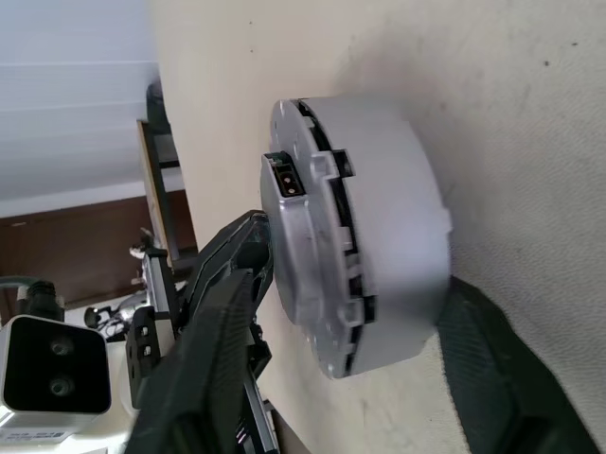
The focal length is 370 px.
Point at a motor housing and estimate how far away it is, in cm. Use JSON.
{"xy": [393, 180], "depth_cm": 8.9}
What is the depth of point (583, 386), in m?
0.090
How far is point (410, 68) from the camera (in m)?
0.121
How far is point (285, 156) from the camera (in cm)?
10.8
